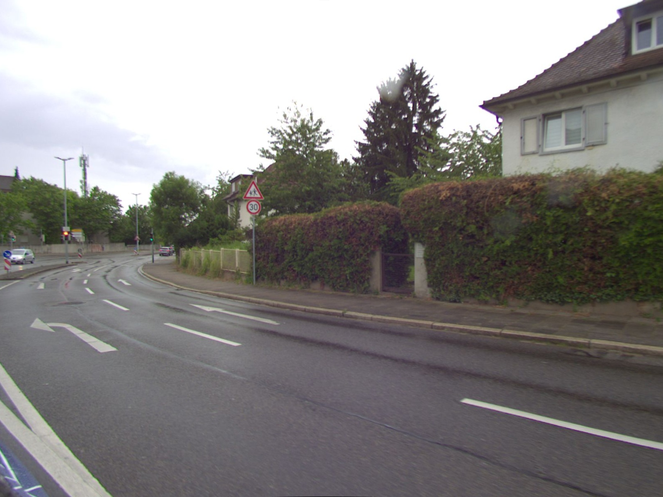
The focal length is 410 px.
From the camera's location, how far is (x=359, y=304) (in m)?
10.8

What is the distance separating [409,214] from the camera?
10.7 metres

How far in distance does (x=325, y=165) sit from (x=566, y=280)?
13010 mm

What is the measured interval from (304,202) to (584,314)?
13.9m

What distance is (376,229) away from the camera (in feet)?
38.4

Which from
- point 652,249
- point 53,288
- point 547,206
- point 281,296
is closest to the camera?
point 652,249

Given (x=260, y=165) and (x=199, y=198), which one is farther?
(x=199, y=198)

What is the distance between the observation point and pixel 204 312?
1087cm

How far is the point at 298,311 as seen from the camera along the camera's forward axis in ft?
35.2

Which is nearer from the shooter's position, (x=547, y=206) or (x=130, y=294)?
(x=547, y=206)

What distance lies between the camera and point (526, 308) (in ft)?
29.5

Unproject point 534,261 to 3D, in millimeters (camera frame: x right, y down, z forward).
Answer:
(4276, 273, 8772)

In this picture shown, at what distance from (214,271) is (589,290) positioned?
693 inches

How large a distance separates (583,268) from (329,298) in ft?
21.4

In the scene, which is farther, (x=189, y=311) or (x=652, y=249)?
(x=189, y=311)

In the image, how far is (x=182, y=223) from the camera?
127 feet

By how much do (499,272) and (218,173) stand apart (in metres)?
50.9

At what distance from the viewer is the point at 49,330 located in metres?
8.37

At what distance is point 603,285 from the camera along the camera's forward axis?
319 inches

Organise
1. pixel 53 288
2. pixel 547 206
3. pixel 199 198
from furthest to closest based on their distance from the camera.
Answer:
1. pixel 199 198
2. pixel 53 288
3. pixel 547 206

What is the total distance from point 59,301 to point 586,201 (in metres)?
15.2

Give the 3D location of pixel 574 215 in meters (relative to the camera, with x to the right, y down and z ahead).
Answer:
(4.68, -0.63, 8.02)

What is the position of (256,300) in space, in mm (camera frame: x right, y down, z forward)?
(-2316, 1562, 12650)
